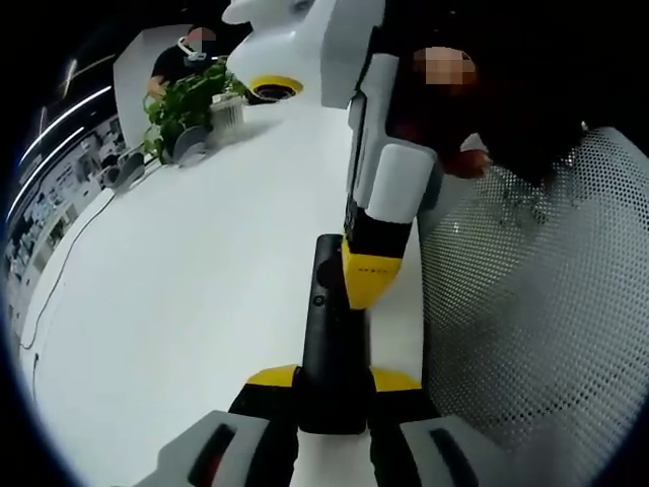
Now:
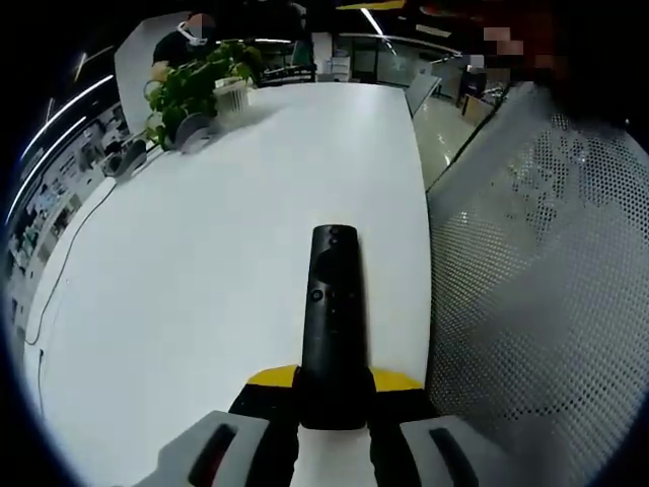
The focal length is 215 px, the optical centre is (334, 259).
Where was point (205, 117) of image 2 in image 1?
[202, 131]
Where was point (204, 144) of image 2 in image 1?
[201, 158]
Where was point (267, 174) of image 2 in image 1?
[264, 187]
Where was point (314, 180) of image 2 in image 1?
[310, 193]
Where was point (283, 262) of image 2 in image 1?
[282, 269]
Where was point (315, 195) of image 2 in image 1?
[311, 207]
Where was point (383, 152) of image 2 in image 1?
hidden
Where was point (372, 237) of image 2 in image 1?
hidden
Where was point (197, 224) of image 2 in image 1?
[196, 234]
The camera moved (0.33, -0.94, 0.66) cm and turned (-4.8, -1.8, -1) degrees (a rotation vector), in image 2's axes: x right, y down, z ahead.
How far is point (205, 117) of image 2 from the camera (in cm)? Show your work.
In image 1: (202, 131)
Lens distortion: too large to triangulate
Estimated depth ≈ 34.2 cm
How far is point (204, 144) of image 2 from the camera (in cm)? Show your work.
In image 1: (201, 158)
Lens distortion: too large to triangulate
Estimated depth ≈ 37.7 cm
